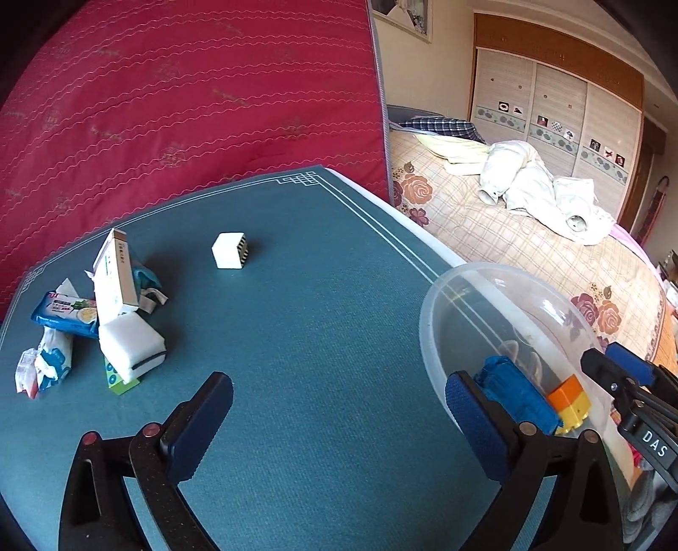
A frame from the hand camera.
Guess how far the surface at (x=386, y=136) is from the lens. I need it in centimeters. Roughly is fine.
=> I'd estimate 71 cm.
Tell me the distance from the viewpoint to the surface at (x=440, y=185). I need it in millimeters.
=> Roughly 880 mm from the viewpoint.
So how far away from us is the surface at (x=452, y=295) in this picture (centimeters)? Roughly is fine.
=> It's roughly 24 cm from the lens.
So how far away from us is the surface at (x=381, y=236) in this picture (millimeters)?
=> 340 mm, roughly.
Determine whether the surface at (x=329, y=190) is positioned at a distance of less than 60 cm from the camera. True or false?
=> True.
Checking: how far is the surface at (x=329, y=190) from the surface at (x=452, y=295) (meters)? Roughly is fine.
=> I get 0.30 m.
